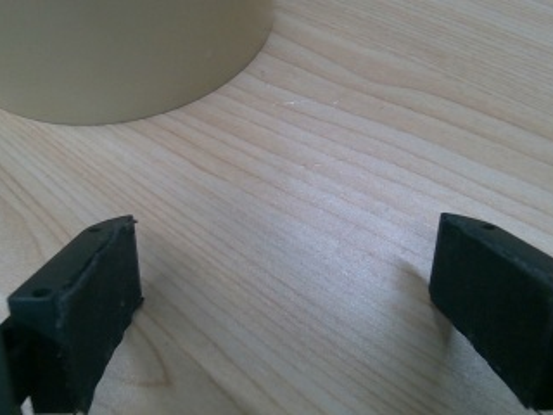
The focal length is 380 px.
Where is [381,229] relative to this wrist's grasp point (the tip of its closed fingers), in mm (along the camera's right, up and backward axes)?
(29, 2, 0)

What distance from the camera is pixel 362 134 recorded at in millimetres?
130

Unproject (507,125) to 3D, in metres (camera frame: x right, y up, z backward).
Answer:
(0.080, 0.029, -0.136)

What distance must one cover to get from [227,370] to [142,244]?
0.042 metres

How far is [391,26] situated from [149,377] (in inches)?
6.21

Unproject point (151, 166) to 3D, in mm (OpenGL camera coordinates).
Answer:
(-41, 13, -119)

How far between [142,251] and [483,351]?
8.6 cm

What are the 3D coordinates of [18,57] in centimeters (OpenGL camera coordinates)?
(-7.2, 4.2, -9.9)

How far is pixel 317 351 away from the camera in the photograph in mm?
95

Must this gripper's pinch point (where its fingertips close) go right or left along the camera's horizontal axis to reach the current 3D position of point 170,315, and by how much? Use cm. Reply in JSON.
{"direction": "left", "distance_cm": 2.9}

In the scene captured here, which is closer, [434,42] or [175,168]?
[175,168]

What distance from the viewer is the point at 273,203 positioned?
0.115 metres

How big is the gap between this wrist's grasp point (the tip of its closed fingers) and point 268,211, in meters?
0.008

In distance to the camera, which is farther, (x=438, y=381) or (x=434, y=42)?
(x=434, y=42)

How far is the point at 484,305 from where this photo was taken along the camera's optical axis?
76 millimetres

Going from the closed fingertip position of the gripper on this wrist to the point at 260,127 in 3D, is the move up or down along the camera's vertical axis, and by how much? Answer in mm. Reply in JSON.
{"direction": "up", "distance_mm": 36}

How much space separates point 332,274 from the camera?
105 mm

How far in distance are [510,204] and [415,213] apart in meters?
0.030

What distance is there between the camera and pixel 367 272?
0.348ft

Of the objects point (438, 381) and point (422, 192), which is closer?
point (438, 381)

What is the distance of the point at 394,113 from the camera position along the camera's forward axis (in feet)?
0.446

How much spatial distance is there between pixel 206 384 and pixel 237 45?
109 millimetres

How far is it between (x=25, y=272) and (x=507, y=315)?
11.6cm

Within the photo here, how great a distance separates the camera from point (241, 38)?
130 mm

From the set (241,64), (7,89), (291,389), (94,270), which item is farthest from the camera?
(241,64)

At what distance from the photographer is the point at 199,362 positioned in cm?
9.2

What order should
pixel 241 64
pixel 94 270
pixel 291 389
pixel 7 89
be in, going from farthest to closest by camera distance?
pixel 241 64 > pixel 7 89 > pixel 291 389 > pixel 94 270
